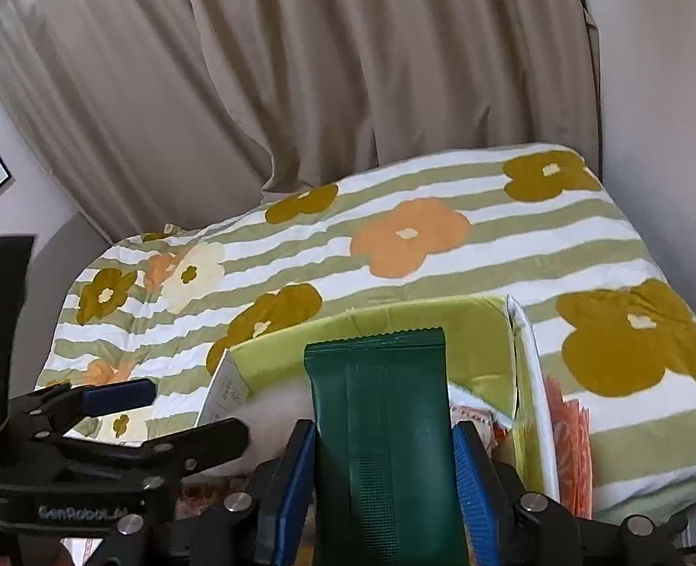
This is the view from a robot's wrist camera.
Prompt: Which is farther away in this picture, the dark green packet at (387, 457) or the spot at pixel (572, 195)?
Response: spot at pixel (572, 195)

Prompt: From this vantage point, how far off is the spot at pixel (113, 332), in metres? Leave out the unit.
Response: 1.071

Prompt: Based on this photo, what's the distance between the spot at pixel (346, 287) and the dark green packet at (387, 457), in metres? Leave out the unit.
Response: 0.721

Prompt: Need the closer of the spot at pixel (537, 136) and the spot at pixel (346, 287) to the camera.
Response: spot at pixel (346, 287)

Prompt: What's the length of the vector from the spot at pixel (113, 332) to the spot at pixel (572, 195), in metres? Leave out the unit.
Response: 1.404

